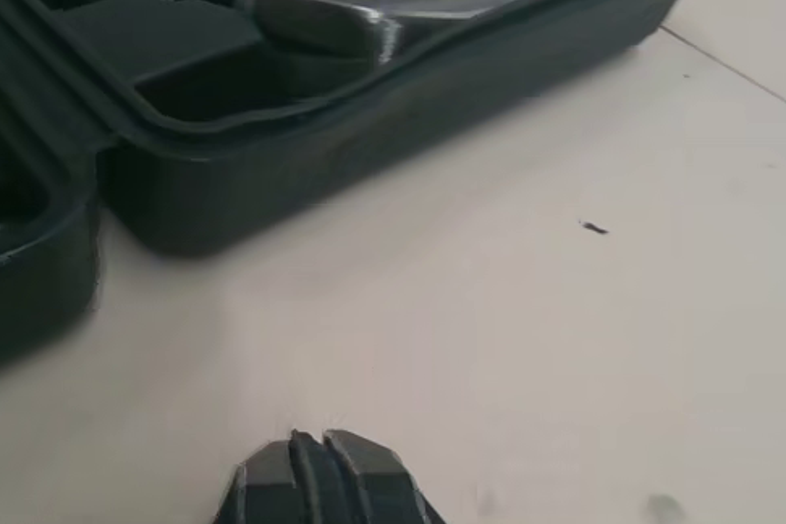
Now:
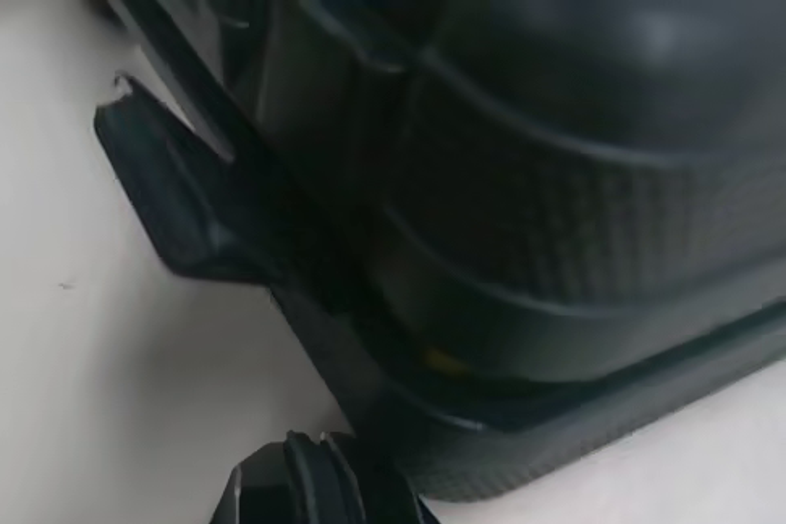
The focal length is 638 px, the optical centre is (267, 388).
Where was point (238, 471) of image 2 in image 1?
on the gripper
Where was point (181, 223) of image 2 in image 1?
moved
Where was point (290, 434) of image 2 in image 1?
on the gripper
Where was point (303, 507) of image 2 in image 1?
on the gripper
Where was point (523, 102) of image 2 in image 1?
moved
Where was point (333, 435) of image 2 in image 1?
on the gripper
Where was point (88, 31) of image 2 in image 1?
out of view
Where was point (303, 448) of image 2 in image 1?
on the gripper
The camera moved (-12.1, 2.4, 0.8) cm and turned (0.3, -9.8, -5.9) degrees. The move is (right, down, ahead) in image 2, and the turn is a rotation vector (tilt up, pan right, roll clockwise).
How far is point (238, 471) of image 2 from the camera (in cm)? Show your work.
Match in image 1: it moves with the camera, so can't triangulate
Depth ≈ 7.4 cm
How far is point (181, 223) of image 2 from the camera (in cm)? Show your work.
Match in image 1: it moved, so can't triangulate
Depth ≈ 6.2 cm
